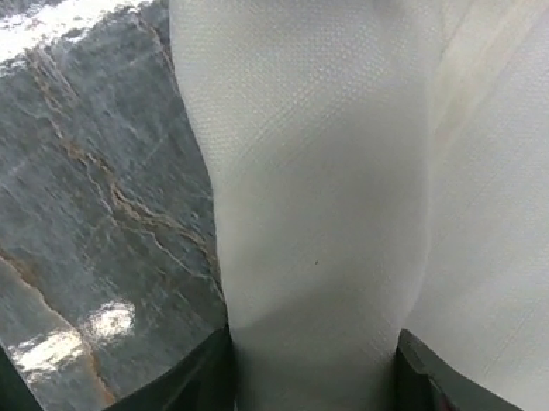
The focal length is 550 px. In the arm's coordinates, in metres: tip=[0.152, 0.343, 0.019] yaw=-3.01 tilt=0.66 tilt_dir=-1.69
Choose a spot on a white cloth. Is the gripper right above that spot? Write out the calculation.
White cloth: pixel (500, 152)
Where the gripper would land: (311, 342)
Offset right in the picture ≈ 0.055 m
Offset up in the picture ≈ 0.049 m
Picture right, in the arm's axes = (cos(yaw), sin(yaw)) = (cos(-3.01), sin(-3.01)) = (-0.991, -0.131)
Picture up, in the arm's axes = (-sin(yaw), cos(yaw)) = (0.131, -0.991)
Move = offset right × picture right + offset up × picture up = 0.055 × (-0.991, -0.131) + 0.049 × (0.131, -0.991) = (-0.048, -0.056) m
Target = tip + move = (0.152, 0.343) + (-0.048, -0.056) = (0.104, 0.287) m
Distance to move = √((-0.048)² + (-0.056)²) = 0.074 m
Lined up (within 0.02 m)? 0.074 ≥ 0.02, so no
